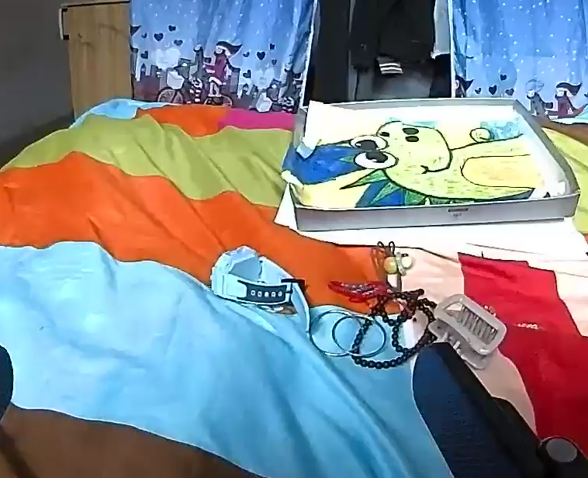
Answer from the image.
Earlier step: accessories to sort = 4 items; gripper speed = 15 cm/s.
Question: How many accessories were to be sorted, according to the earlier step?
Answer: The earlier step listed 4 items to sort.

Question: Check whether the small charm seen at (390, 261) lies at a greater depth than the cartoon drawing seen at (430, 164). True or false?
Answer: false

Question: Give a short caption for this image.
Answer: Small accessories on a colorful bedspread

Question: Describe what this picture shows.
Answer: A shallow box with a colorful drawing in it sits on a brightly striped cloth, with a watch, bangles, beads and other small items in front of it and blue patterned curtains behind.

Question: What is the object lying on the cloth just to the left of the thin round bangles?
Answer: It is a pale blue wristwatch.

